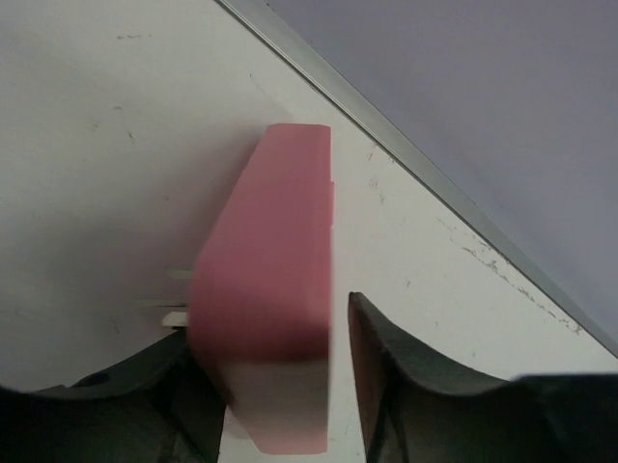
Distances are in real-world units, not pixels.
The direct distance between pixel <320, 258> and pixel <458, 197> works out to 0.255 meters.
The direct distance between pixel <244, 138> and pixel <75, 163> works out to 0.074 meters.
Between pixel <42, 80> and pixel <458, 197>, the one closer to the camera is pixel <42, 80>.
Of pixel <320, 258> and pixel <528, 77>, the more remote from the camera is pixel <528, 77>.
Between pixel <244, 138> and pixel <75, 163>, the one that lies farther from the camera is pixel <244, 138>.
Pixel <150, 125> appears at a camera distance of 0.157 meters.
